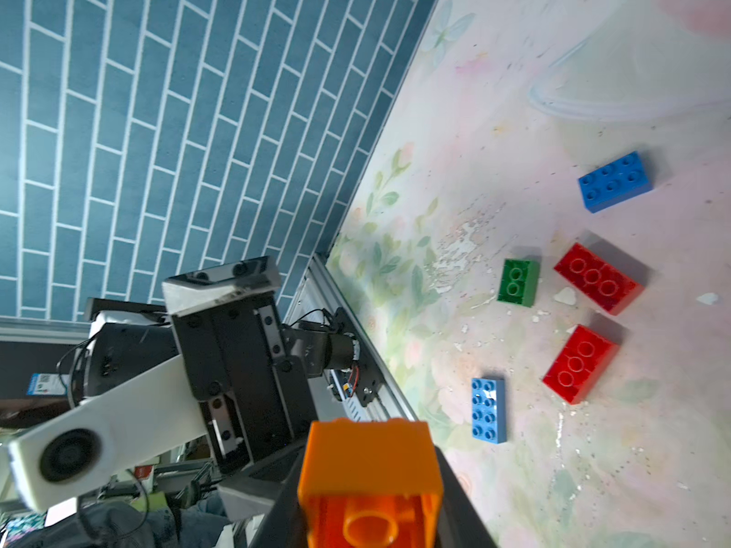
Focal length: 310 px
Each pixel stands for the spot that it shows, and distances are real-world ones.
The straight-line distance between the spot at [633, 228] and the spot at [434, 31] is 48.8 cm.
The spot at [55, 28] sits 44.7 cm from the camera.
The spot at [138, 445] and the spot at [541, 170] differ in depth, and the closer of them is the spot at [138, 445].
